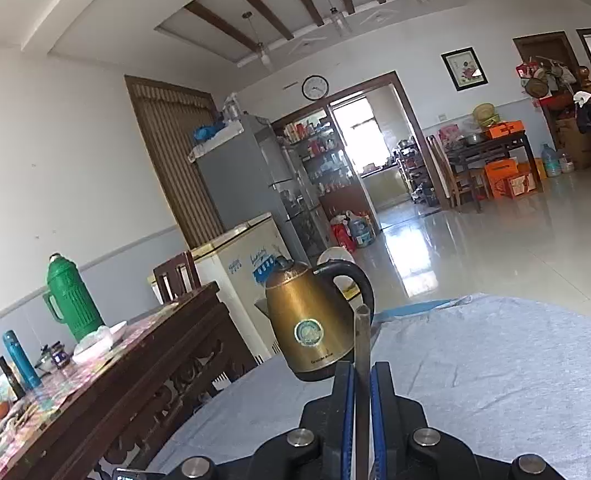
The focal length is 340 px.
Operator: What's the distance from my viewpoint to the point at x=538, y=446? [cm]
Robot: Approx. 23.8 cm.
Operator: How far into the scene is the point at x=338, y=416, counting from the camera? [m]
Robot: Approx. 0.082 m.
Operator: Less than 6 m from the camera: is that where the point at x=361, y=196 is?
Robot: Yes.
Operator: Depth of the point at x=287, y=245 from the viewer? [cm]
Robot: Approx. 300.9 cm.
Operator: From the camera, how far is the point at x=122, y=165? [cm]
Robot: Approx. 224.5 cm.
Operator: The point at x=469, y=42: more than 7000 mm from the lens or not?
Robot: No.
